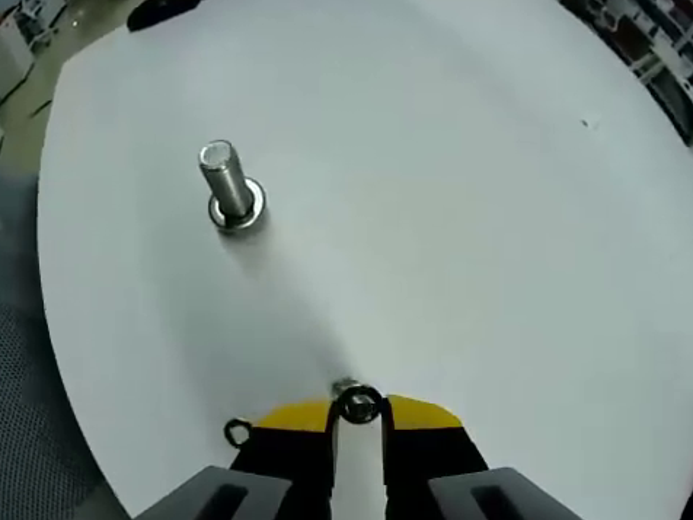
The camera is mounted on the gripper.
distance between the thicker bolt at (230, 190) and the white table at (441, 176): 15.1 centimeters
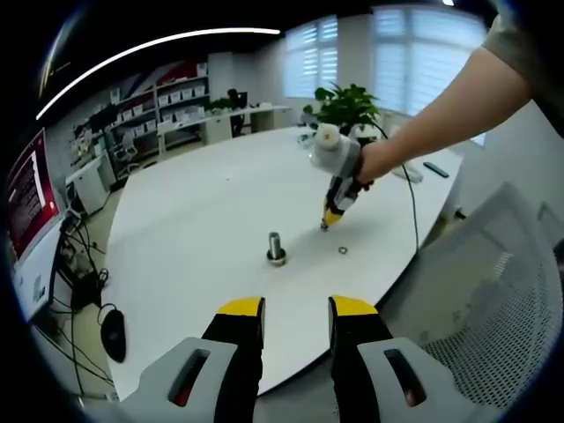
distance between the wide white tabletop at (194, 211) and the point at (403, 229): 57.2 centimeters
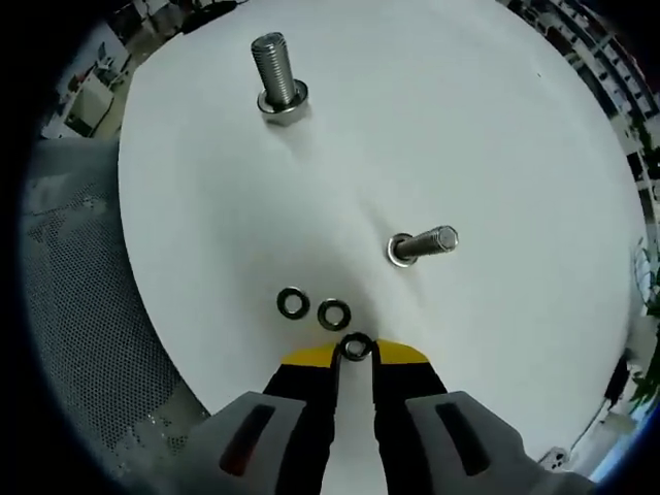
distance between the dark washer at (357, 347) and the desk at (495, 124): 21.9 centimeters
